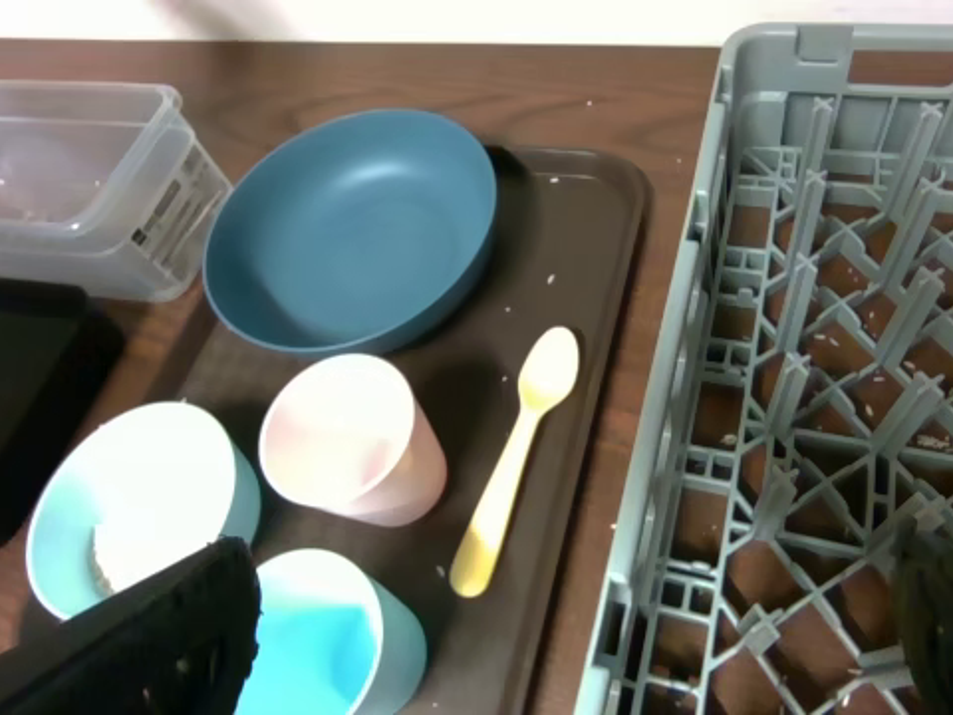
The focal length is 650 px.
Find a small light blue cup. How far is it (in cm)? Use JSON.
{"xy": [340, 662], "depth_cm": 32.8}
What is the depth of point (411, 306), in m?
0.427
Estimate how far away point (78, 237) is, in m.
0.400
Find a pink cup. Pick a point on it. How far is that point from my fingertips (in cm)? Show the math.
Where the fingertips would meet: at (560, 591), depth ≈ 9.5 cm
Pink cup: at (350, 445), depth ≈ 34.3 cm
Ahead = object depth - fingertip depth = 34.3 - 9.5 = 24.8 cm
Right of the fingertips ≈ -11.2 cm
Down from the fingertips ≈ 1.4 cm
Total distance = √(ahead² + right² + down²) = √(24.8² + (-11.2)² + 1.4²) = 27.2 cm
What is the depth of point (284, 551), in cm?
36.6
